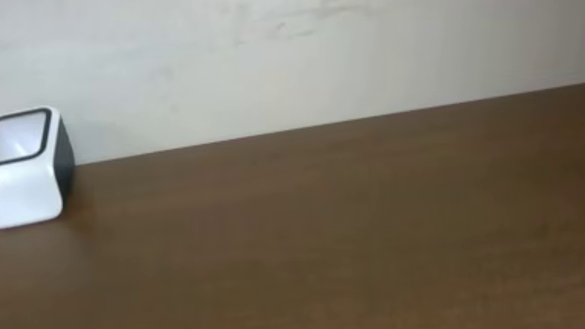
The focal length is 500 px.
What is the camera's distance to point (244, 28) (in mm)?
579

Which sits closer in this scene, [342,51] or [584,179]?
[584,179]

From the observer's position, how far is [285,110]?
0.63 meters

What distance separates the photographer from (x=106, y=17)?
1.820 ft

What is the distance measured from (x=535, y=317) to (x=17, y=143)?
19.84 inches

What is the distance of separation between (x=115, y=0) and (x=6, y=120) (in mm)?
185

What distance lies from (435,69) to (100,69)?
0.40m

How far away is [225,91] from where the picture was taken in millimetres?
609

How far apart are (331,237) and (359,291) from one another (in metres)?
0.07

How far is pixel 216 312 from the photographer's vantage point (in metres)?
0.35

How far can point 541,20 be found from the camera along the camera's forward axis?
619 millimetres

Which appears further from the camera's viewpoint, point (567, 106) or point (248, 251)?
point (567, 106)

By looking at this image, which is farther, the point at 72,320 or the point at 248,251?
the point at 248,251

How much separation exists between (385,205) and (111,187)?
0.31 metres

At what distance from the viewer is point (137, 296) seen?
0.38 meters

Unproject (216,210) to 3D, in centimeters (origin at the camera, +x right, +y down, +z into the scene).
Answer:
(-7.5, 4.5, 48.3)

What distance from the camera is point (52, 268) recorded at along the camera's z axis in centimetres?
42.4

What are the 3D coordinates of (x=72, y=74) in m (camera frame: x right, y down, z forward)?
(-0.264, -0.109, 0.577)

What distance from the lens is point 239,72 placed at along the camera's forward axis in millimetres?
601

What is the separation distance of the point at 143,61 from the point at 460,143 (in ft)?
1.21

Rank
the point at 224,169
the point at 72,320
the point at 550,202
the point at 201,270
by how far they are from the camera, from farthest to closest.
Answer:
the point at 224,169, the point at 550,202, the point at 201,270, the point at 72,320

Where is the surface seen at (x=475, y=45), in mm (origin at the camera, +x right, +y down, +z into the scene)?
(213, -139, 622)

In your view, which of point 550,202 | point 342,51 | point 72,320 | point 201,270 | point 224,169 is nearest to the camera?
point 72,320
